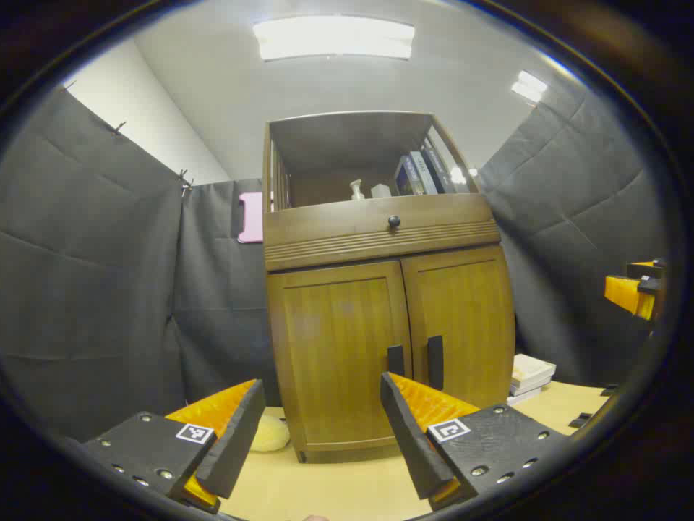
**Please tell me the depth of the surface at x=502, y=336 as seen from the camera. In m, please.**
0.385 m

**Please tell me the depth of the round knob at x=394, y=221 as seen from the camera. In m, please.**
0.449 m

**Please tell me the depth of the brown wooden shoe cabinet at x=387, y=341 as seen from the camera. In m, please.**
0.400 m

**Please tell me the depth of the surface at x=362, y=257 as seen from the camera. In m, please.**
0.433 m

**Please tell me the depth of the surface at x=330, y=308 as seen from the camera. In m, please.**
0.412 m

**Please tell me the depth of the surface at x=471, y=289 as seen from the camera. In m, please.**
0.408 m

